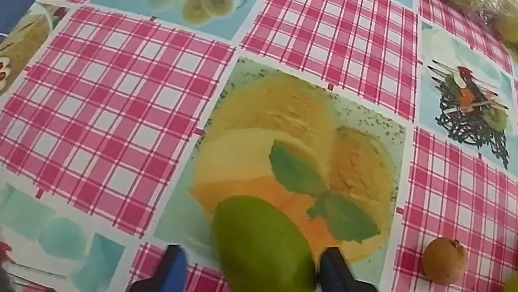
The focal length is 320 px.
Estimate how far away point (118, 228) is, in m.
0.142
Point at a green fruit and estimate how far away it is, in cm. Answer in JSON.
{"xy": [265, 258], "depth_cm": 11.6}
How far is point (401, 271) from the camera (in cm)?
15.3
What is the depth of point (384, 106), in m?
0.191
